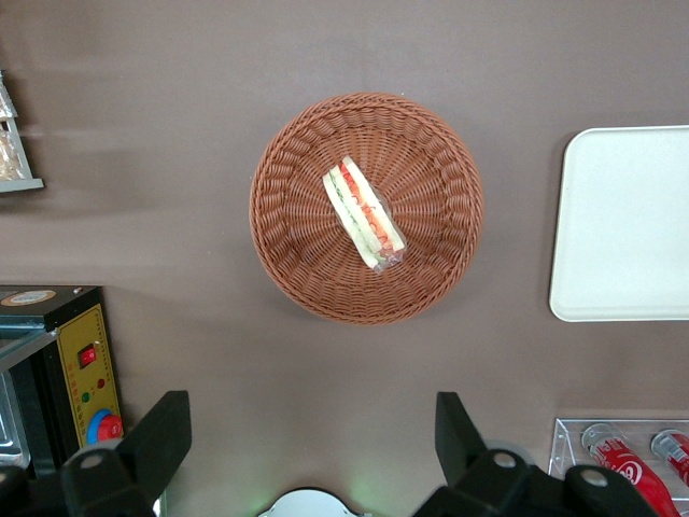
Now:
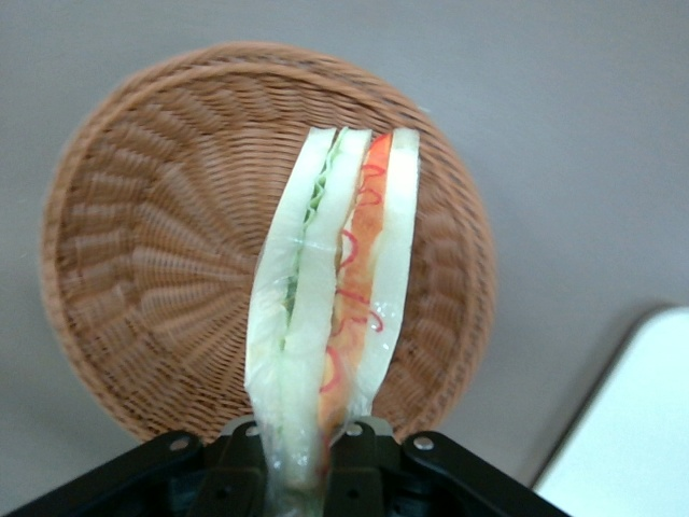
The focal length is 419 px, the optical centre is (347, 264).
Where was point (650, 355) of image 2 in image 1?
[579, 163]
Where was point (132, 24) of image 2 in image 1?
[245, 120]
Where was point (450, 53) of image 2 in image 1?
[403, 60]
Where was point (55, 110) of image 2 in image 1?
[223, 180]
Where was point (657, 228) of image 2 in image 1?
[549, 96]
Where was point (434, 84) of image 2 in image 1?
[402, 79]
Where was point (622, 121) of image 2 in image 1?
[504, 51]
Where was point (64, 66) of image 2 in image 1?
[220, 156]
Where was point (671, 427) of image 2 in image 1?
[610, 197]
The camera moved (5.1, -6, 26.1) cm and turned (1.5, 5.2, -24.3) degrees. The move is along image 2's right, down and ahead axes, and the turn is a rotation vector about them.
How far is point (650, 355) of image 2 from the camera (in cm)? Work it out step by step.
In image 1: (579, 163)
Lens distortion: small
With the camera's turn undone = (579, 163) rotated by (-1.5, -5.2, 24.3) degrees = (549, 270)
Shift in x = 549 − 650 = -101 px
Pixels from centre = 549 − 347 = 202 px
Depth = (focal length × move right − pixels from centre × move ahead) ÷ shift = (419 × 5.1 − 202 × 26.1) ÷ (-101) = (2136.9 − 5272.2) ÷ (-101) = -3135.3 ÷ (-101) = 31.0 cm
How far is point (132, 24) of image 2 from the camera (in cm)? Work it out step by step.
In image 1: (245, 120)
Lens distortion: small
With the camera's turn undone = (245, 120) rotated by (-1.5, -5.2, 24.3) degrees = (274, 92)
Shift in x = 274 − 132 = 142 px
Pixels from centre = 274 − 347 = -73 px
Depth = (focal length × move right − pixels from centre × move ahead) ÷ shift = (419 × 5.1 − (-73) × 26.1) ÷ 142 = (2136.9 − (-1905.3)) ÷ 142 = 4042.2 ÷ 142 = 28.5 cm
